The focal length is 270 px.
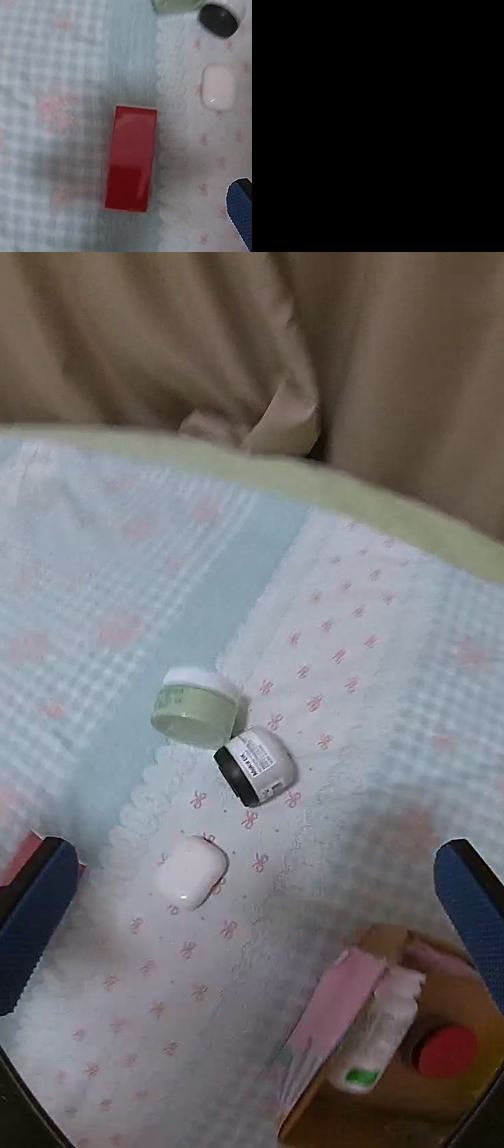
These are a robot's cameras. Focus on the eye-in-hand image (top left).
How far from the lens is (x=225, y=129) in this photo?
1.133ft

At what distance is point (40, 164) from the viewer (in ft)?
0.965

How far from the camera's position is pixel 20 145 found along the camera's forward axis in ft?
0.962

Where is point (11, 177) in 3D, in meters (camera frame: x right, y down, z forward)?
(-0.129, 0.060, 0.285)

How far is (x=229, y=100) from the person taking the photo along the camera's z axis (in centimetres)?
35.3

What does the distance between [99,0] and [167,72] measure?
0.136 meters

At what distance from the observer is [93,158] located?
307 millimetres

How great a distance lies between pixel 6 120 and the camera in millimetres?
294

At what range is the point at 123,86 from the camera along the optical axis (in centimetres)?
32.9

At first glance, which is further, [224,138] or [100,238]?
[224,138]

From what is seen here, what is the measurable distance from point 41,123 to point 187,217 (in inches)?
8.21

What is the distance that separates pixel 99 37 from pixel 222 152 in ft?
0.713

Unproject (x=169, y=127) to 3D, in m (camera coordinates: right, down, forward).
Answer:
(0.053, 0.002, 0.332)

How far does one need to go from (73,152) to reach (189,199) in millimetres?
153

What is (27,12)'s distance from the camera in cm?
31.9

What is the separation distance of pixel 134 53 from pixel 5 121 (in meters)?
0.179

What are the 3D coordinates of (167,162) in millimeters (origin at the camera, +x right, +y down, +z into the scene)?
(51, 44, 325)

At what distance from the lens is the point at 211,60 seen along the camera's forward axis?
0.359 metres

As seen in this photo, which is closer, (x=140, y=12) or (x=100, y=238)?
(x=100, y=238)

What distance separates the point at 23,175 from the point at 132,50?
203 mm

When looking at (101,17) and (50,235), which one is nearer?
(50,235)
